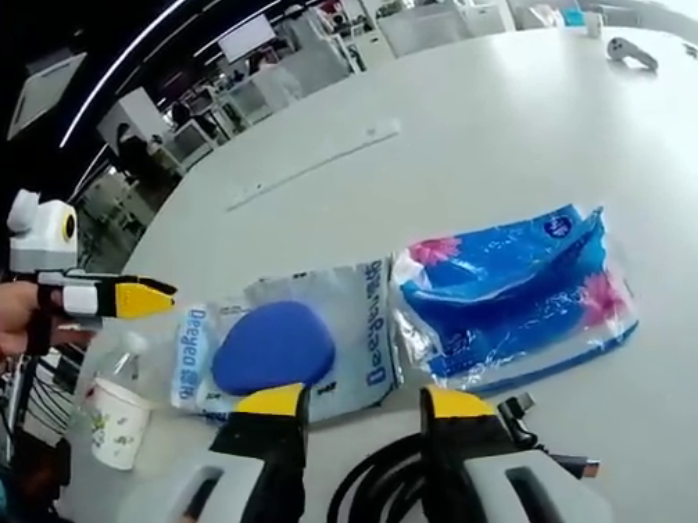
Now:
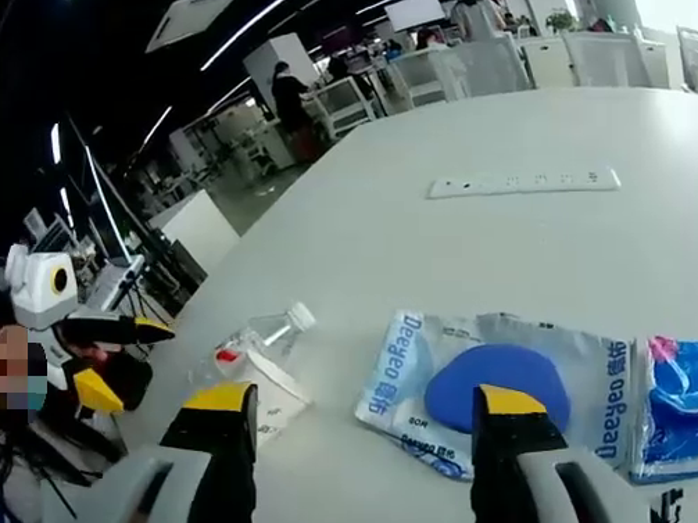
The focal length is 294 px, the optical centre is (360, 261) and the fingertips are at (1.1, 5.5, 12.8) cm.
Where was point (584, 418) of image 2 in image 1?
[353, 349]
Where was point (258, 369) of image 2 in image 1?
[108, 393]
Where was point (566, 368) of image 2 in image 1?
[324, 306]
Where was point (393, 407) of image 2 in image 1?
[195, 389]
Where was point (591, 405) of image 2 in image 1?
[356, 334]
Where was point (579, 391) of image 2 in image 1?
[340, 325]
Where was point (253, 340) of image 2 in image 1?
[103, 371]
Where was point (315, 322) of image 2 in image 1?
[147, 343]
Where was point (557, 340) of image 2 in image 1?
[312, 284]
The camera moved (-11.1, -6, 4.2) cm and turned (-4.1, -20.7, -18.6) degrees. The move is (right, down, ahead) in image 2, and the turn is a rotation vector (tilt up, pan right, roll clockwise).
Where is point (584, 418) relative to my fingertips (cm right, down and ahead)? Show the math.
Match in image 1: (353, 349)
Lens distortion: too large to triangulate
Depth ≈ 13.5 cm
Right of the camera ≈ 15.4 cm
Down from the camera ≈ 10.8 cm
Offset = (right, down, depth) − fingertips = (15.4, 10.8, 13.5) − (1.1, 5.5, 12.8) = (14.3, 5.3, 0.7) cm
Is that point where the fingertips would close? no
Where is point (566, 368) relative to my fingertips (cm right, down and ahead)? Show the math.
Match in image 1: (324, 306)
Lens distortion: too large to triangulate
Depth ≈ 16.8 cm
Right of the camera ≈ 15.3 cm
Down from the camera ≈ 8.0 cm
Offset = (right, down, depth) − fingertips = (15.3, 8.0, 16.8) − (1.1, 5.5, 12.8) = (14.2, 2.5, 4.0) cm
Is that point where the fingertips would close? no
